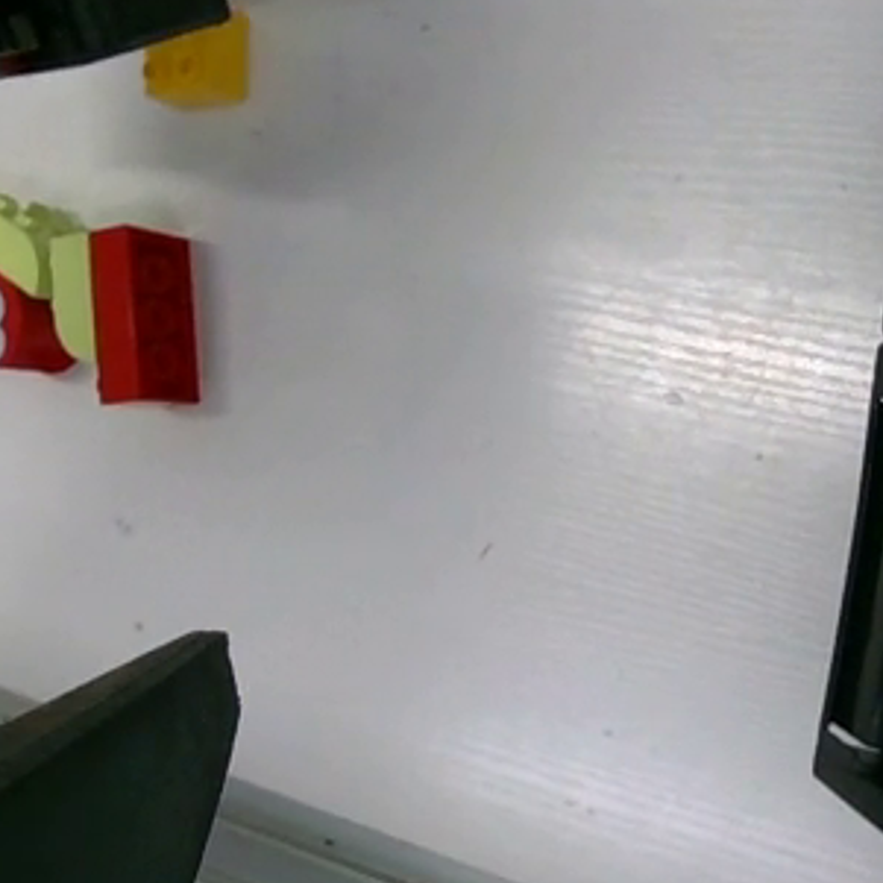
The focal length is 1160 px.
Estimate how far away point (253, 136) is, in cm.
42.0
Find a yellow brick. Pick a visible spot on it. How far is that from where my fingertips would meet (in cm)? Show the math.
Where the fingertips would meet: at (558, 662), depth ≈ 14.9 cm
Yellow brick: at (198, 68), depth ≈ 40.9 cm
Forward = object depth - fingertip depth = 40.9 - 14.9 = 26.0 cm
Right of the fingertips ≈ -13.9 cm
Down from the fingertips ≈ -17.8 cm
Distance = √(forward² + right² + down²) = √(26.0² + (-13.9)² + (-17.8)²) = 34.4 cm
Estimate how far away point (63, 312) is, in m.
0.42
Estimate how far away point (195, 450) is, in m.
0.44
